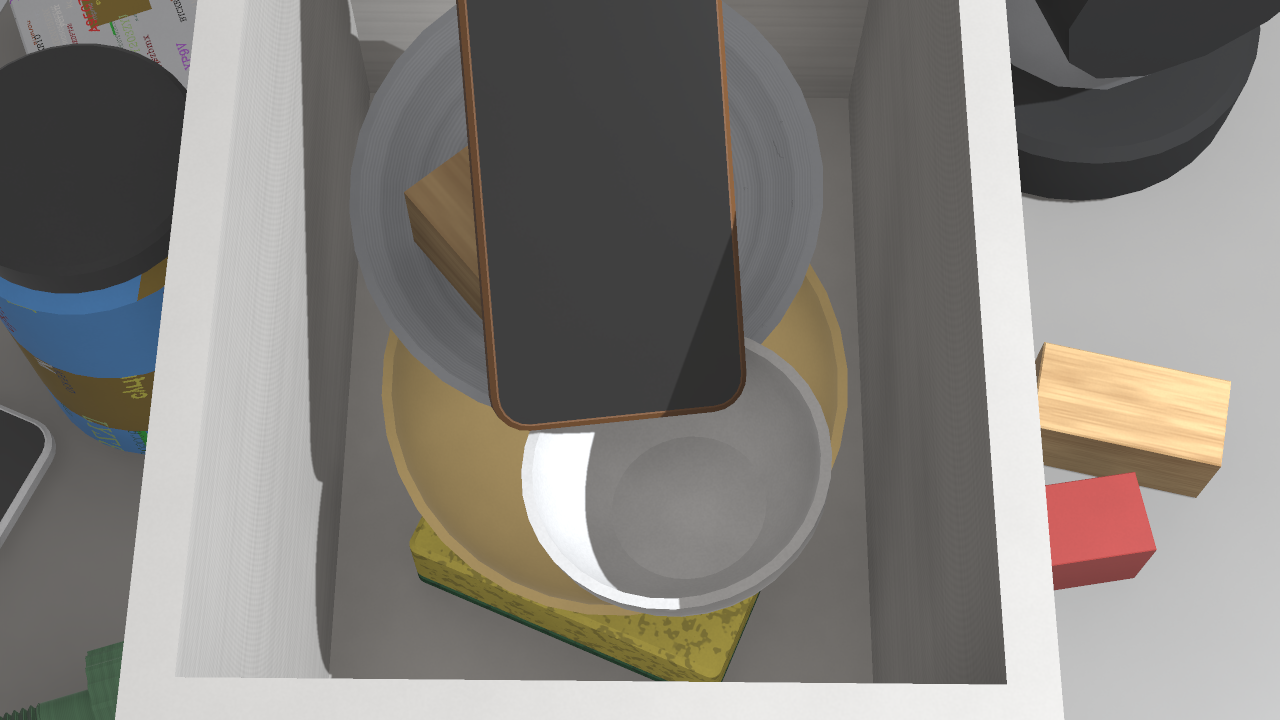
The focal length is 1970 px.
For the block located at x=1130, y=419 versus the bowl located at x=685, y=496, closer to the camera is the bowl.
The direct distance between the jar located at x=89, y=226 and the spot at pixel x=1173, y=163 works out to 38 centimeters.
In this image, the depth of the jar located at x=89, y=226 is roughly 55 centimeters.
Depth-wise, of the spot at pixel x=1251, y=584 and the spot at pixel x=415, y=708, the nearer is the spot at pixel x=415, y=708.
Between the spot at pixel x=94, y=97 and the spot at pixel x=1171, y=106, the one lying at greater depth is the spot at pixel x=1171, y=106.
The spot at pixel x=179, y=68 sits 70 centimeters from the camera.
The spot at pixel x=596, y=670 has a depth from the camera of 64 centimeters.
